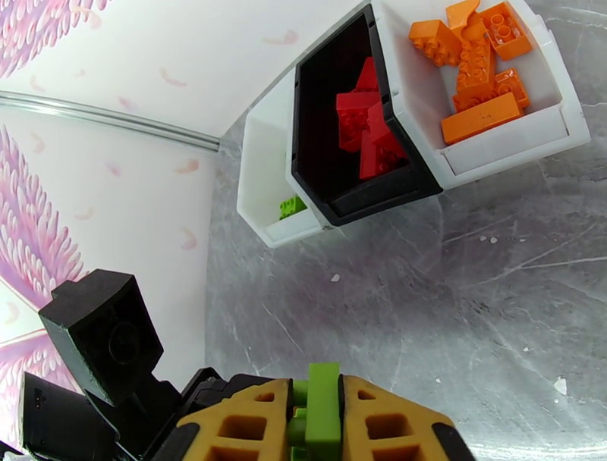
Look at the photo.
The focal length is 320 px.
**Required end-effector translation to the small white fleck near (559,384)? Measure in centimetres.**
Should be 15.8 centimetres to the right, 6.6 centimetres down and 1.7 centimetres forward.

